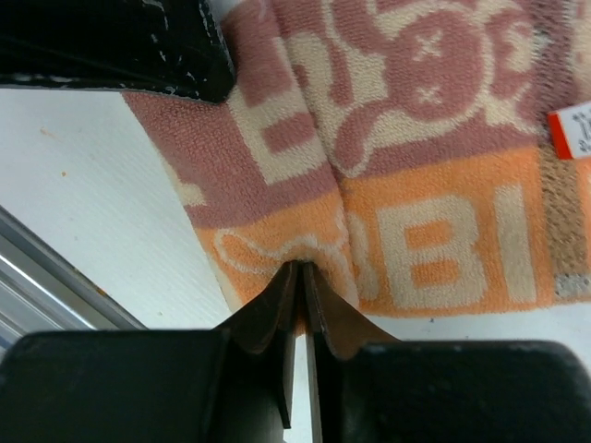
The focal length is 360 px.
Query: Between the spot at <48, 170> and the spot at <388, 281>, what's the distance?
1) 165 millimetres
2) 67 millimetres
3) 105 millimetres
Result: 1)
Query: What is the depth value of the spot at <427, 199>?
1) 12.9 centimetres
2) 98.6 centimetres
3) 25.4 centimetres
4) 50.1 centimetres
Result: 1)
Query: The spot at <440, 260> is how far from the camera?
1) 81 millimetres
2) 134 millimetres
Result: 2)
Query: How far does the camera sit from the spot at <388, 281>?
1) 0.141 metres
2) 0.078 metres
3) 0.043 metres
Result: 1)
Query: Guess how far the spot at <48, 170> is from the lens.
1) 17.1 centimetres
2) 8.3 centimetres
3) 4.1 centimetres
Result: 1)
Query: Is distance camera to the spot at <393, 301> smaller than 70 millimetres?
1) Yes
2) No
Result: 2)
